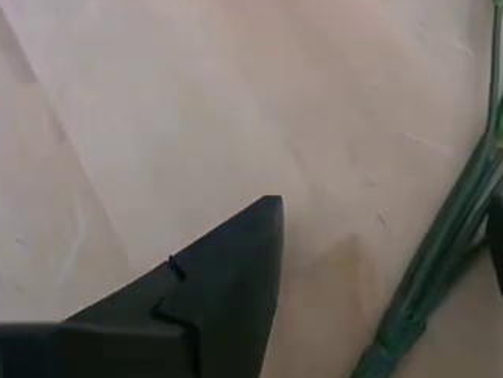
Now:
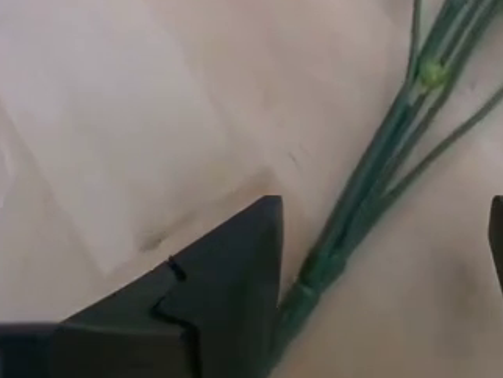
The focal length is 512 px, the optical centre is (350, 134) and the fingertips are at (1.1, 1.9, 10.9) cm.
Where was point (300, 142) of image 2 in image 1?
[390, 206]
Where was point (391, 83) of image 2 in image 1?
[473, 139]
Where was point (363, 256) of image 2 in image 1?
[447, 320]
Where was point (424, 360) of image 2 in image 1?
out of view
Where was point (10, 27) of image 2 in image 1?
[87, 75]
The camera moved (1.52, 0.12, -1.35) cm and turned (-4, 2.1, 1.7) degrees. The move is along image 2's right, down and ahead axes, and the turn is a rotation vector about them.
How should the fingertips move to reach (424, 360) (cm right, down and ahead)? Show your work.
Same point in image 1: out of view, so can't triangulate
Depth by eye: about 10.7 cm
Right of the camera = (x - centre x) * depth / focal length = (424 - 350) * 10.7 / 512 = 1.5 cm
Down from the camera = (y - centre y) * depth / focal length = (360 - 134) * 10.7 / 512 = 4.7 cm
From the fingertips = (right, down, depth) - fingertips = (1.5, 4.7, 10.7) - (1.1, 1.9, 10.9) = (0.4, 2.8, -0.2) cm
Between the fingers? no
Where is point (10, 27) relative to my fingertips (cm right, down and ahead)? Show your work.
Same point in image 1: (87, 75)
Lens distortion: too large to triangulate
Depth by eye: about 13.2 cm
Right of the camera = (x - centre x) * depth / focal length = (10 - 350) * 13.2 / 512 = -8.8 cm
Down from the camera = (y - centre y) * depth / focal length = (27 - 134) * 13.2 / 512 = -2.8 cm
From the fingertips = (right, down, depth) - fingertips = (-8.8, -2.8, 13.2) - (1.1, 1.9, 10.9) = (-9.9, -4.7, 2.3) cm
Between the fingers? no
